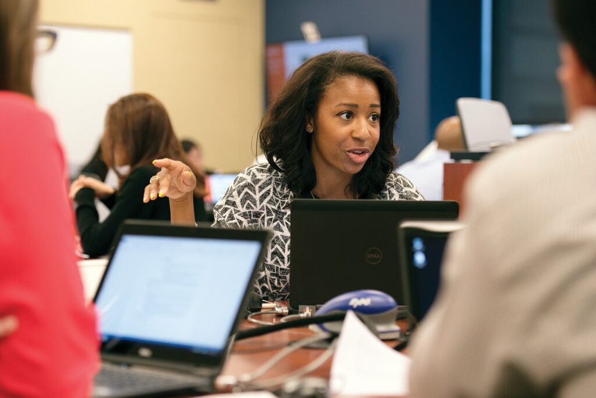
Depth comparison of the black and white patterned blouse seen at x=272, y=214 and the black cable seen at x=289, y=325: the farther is the black and white patterned blouse.
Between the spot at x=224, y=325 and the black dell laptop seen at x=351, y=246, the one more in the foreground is the spot at x=224, y=325.
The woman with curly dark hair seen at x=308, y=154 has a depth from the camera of 2.8 m.
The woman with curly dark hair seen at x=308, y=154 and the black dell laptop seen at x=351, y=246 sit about 0.6 m from each other.
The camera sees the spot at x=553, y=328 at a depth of 1.3 m.
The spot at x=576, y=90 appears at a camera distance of 1.4 m.
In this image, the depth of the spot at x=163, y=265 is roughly 1.8 m.
